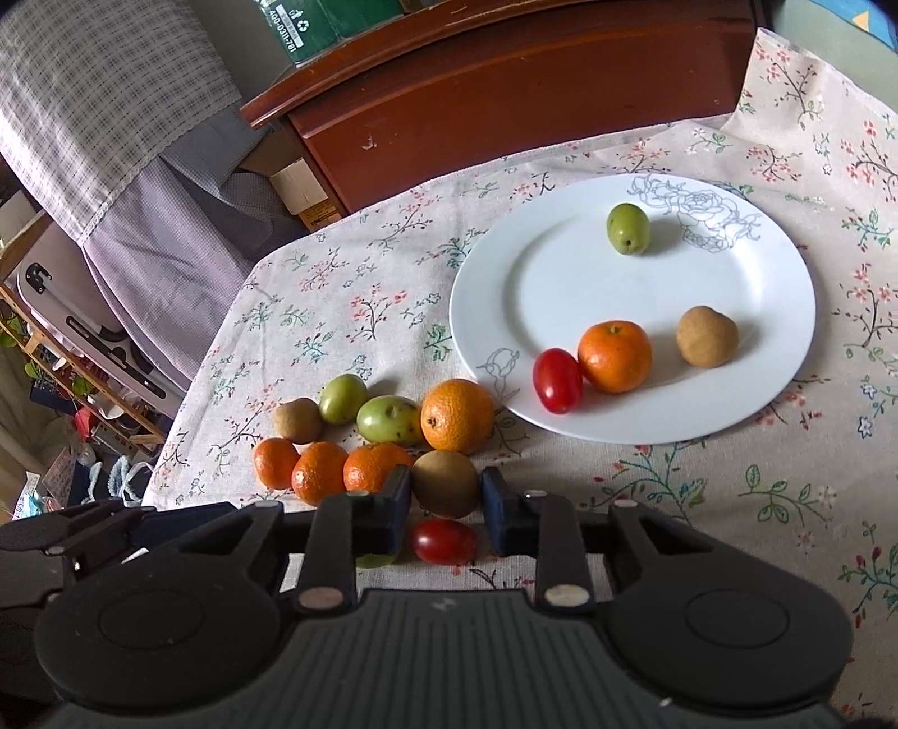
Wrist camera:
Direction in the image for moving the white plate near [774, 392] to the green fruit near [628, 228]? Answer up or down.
Up
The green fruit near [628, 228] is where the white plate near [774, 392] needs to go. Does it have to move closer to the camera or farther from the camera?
Farther
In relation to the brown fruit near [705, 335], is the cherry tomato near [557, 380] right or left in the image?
Left
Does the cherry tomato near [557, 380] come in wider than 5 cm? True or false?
False
